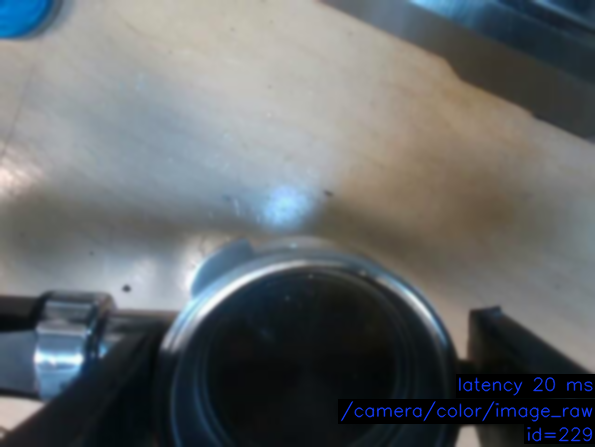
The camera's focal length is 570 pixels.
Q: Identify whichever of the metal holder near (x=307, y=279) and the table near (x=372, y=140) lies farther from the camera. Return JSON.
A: {"result": "table"}
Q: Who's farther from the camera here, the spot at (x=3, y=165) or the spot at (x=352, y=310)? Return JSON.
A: {"result": "spot at (x=3, y=165)"}
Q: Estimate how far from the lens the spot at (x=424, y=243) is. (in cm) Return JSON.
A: {"result_cm": 25.5}
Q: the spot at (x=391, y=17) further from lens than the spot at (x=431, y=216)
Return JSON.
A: {"result": false}
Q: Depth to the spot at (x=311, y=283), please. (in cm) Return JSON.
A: {"result_cm": 12.1}
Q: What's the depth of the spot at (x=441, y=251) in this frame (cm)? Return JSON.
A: {"result_cm": 25.5}
